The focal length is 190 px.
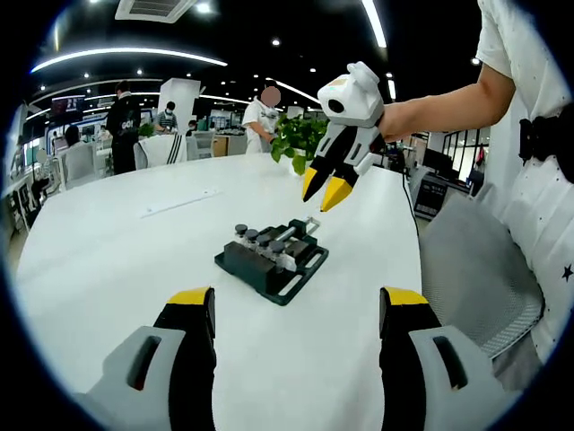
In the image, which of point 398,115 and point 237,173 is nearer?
point 398,115

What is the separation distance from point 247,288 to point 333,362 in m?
0.151

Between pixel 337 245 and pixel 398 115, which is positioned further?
pixel 337 245

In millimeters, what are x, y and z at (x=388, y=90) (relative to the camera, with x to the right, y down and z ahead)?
(2481, -3181, 3904)

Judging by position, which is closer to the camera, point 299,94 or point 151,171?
point 151,171

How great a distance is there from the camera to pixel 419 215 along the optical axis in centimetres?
264.1

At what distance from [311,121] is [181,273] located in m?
0.769

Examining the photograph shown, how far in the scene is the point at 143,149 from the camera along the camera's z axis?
74.9 centimetres

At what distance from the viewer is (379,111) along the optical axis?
0.725 feet

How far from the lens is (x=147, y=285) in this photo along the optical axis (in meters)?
0.199

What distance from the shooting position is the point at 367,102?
20.6cm

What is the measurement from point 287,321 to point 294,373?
70 mm

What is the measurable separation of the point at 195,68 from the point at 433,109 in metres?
5.416

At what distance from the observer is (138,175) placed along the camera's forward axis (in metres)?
0.671

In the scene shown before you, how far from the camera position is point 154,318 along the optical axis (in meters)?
0.158

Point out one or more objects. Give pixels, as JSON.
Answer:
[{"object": "grey mesh chair", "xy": [475, 270]}]

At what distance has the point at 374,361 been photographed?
15.1 cm

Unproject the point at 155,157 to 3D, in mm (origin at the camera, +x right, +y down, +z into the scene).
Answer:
(-779, -290, 823)
